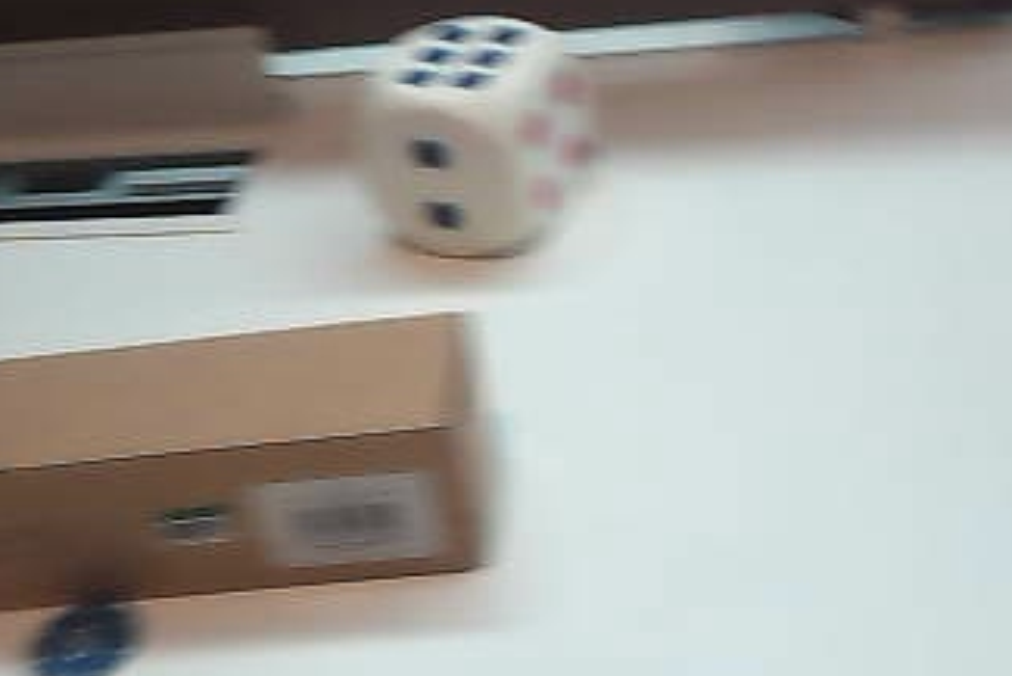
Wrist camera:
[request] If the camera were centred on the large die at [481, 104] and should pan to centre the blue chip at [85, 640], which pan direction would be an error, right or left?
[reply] Right.
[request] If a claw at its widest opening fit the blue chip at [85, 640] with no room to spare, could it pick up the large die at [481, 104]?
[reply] No.
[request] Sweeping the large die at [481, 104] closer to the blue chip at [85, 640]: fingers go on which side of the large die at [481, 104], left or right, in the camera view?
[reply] Right.
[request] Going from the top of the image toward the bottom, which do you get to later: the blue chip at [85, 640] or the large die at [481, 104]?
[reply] The blue chip.
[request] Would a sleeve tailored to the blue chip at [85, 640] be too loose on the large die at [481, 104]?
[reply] No.
